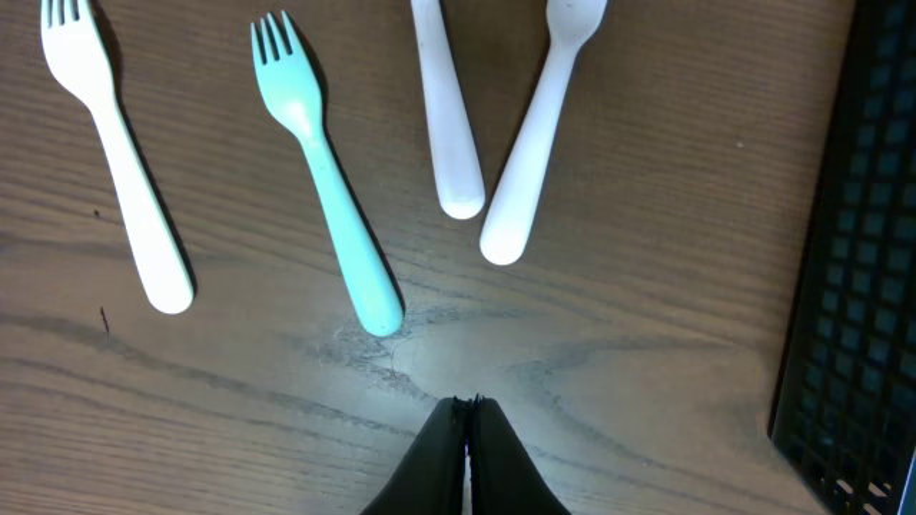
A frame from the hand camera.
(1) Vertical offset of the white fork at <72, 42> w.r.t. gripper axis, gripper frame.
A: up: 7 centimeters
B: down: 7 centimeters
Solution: A
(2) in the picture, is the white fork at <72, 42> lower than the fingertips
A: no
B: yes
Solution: A
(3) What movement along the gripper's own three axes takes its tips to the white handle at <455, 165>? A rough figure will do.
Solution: Left: 0 centimeters / up: 2 centimeters / forward: 14 centimeters
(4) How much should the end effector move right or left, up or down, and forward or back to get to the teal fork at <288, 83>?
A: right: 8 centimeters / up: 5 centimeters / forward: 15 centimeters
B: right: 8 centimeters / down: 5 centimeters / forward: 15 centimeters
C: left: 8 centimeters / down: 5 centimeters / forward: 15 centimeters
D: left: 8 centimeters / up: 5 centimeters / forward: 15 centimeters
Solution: D
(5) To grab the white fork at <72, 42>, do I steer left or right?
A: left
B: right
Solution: A
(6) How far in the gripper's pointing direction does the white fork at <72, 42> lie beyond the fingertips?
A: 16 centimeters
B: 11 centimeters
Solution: A
